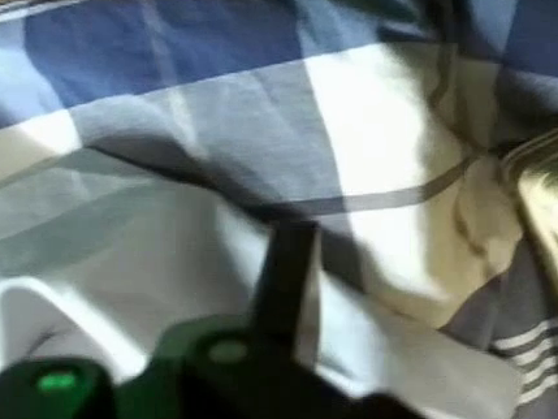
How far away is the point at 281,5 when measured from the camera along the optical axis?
1.556 feet

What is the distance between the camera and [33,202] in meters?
0.516

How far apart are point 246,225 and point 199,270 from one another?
3.3 centimetres

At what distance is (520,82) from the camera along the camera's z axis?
0.496 metres

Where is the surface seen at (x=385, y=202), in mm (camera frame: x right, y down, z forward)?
(54, -4, 482)

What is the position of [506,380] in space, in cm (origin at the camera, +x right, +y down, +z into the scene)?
(12.5, 9.4, 51.7)

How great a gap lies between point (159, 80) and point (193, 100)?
0.071 ft

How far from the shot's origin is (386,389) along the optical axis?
1.604ft

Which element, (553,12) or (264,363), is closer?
(264,363)

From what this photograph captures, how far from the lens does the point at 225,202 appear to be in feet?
1.677

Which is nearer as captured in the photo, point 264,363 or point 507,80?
point 264,363

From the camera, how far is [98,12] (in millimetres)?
515

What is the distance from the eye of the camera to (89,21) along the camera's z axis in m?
0.517

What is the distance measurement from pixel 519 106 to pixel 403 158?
86 mm

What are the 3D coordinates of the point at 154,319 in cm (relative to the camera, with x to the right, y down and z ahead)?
(-6.1, 5.5, 49.2)

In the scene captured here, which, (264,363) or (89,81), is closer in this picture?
(264,363)

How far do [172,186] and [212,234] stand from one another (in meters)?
0.033

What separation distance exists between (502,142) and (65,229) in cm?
24.0

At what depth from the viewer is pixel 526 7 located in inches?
18.44

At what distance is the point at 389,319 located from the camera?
1.614ft

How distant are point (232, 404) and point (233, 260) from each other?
0.395m
